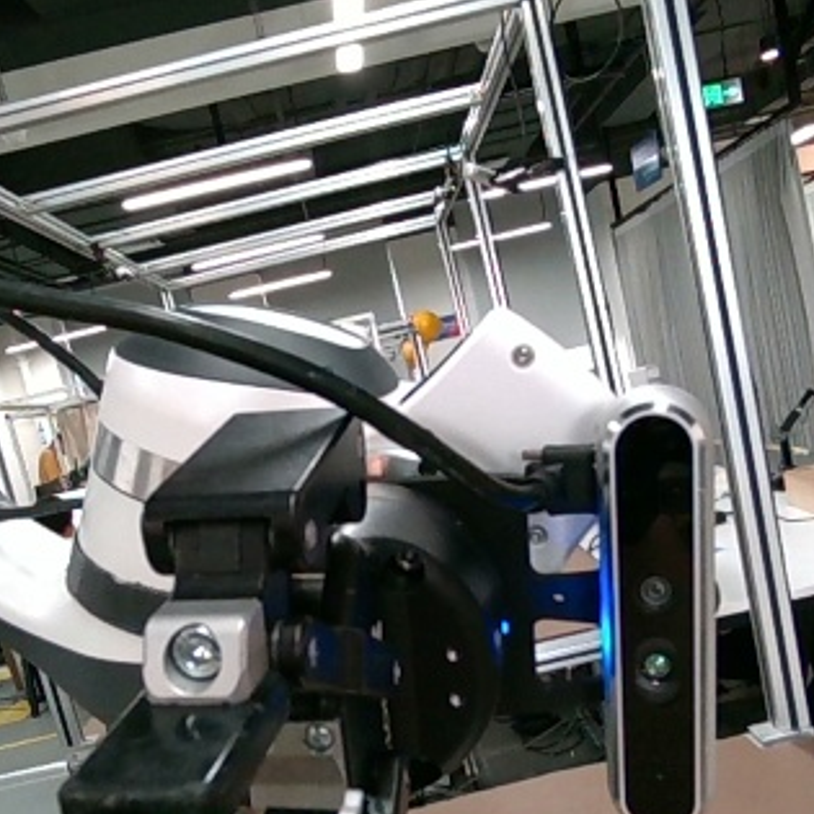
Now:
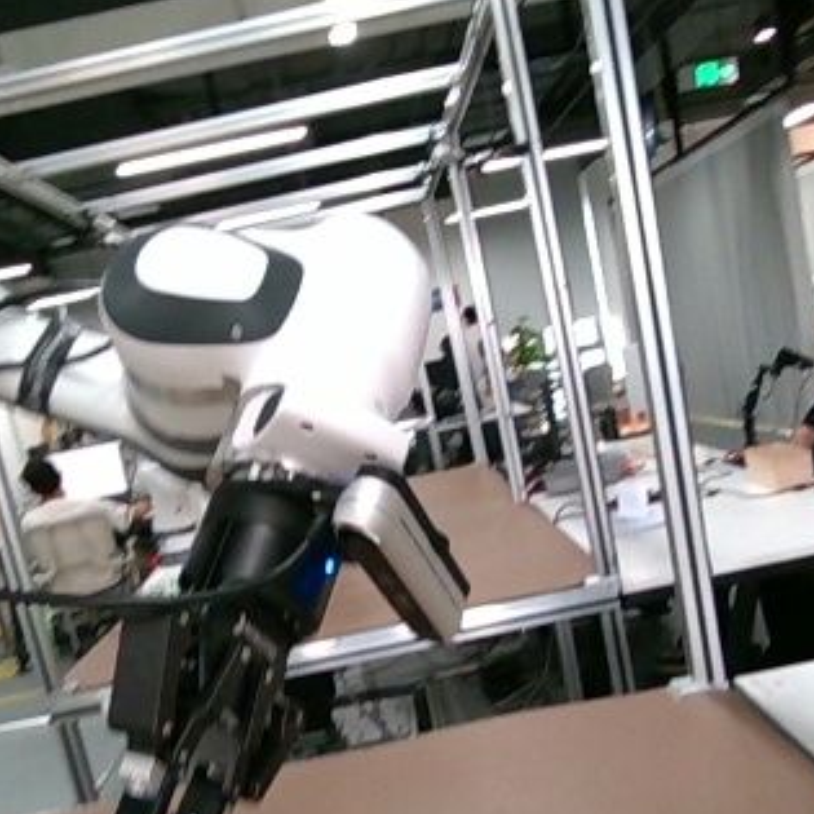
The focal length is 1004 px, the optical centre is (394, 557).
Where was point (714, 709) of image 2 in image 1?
[804, 758]
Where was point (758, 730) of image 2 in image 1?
out of view
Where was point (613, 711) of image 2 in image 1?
hidden
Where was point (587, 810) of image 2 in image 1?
out of view
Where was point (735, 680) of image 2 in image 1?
out of view
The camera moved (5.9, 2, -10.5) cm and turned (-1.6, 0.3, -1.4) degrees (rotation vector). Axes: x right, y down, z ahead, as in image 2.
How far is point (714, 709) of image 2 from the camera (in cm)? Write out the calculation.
Match in image 1: (804, 758)
Lens distortion: small
Corrected for the turn = (804, 758) rotated by (1.6, -0.3, 1.4) degrees = (791, 738)
Shift in x = 791 - 714 = 77 px
Pixels from centre = 791 - 394 = 397 px
Depth = (focal length × move right - pixels from centre × move ahead) / shift = (1004 × 5.9 - 397 × (-10.5)) / 77 = (5923.6 - (-4168.5)) / 77 = 10092.1 / 77 = 131.1 cm
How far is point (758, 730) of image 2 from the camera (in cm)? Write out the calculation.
Match in image 1: out of view, so can't triangulate
Depth ≈ 120.6 cm
